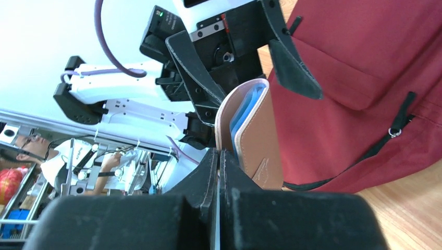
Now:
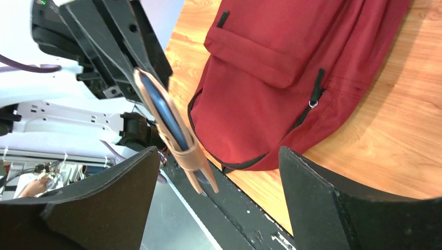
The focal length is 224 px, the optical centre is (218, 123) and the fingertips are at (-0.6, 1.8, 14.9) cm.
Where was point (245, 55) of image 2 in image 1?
[316, 69]
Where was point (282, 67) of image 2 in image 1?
[359, 86]
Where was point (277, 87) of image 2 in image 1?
[351, 108]
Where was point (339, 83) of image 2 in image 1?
[436, 112]
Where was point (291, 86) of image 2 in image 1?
[369, 109]
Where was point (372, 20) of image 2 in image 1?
out of view
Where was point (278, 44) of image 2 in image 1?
[357, 59]
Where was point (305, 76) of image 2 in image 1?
[387, 99]
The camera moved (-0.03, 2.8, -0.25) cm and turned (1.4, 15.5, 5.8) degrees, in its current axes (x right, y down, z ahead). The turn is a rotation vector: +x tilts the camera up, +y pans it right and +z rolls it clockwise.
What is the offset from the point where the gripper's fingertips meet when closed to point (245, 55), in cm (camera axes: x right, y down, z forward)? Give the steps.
Same point in image 1: (316, 69)
Lens distortion: small
Corrected for the turn = (316, 69) rotated by (-1.4, -15.5, -5.8) degrees = (245, 72)
Disparity in y = 72 - 55 = 17 px
Pixels from centre = 72 - 123 = -51 px
Depth = (focal length × move down - pixels from centre × move ahead) / disparity = (224 × 2.8 - (-51) × (-0.25)) / 17 = (627.2 - 12.75) / 17 = 614.45 / 17 = 36.1 cm
Right of the camera = (x - centre x) × depth / focal length = (245 - 218) × 36.1 / 224 = 4.4 cm
Down from the camera = (y - centre y) × depth / focal length = (55 - 123) × 36.1 / 224 = -11.0 cm
Offset = (right, down, depth) - fingertips = (4.4, -11.0, 36.1) - (-0.6, 1.8, 14.9) = (5.0, -12.8, 21.2) cm
Between the fingers? no
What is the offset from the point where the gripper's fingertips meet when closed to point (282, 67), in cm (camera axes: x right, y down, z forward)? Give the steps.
Same point in image 1: (359, 86)
Lens distortion: small
Corrected for the turn = (359, 86) rotated by (-1.4, -15.5, -5.8) degrees = (281, 86)
Disparity in y = 86 - 67 = 19 px
Pixels from centre = 86 - 123 = -37 px
Depth = (focal length × move down - pixels from centre × move ahead) / disparity = (224 × 2.8 - (-37) × (-0.25)) / 19 = (627.2 - 9.25) / 19 = 617.95 / 19 = 32.5 cm
Right of the camera = (x - centre x) × depth / focal length = (282 - 218) × 32.5 / 224 = 9.3 cm
Down from the camera = (y - centre y) × depth / focal length = (67 - 123) × 32.5 / 224 = -8.1 cm
Offset = (right, down, depth) - fingertips = (9.3, -8.1, 32.5) - (-0.6, 1.8, 14.9) = (9.9, -9.9, 17.6) cm
Between the fingers? no
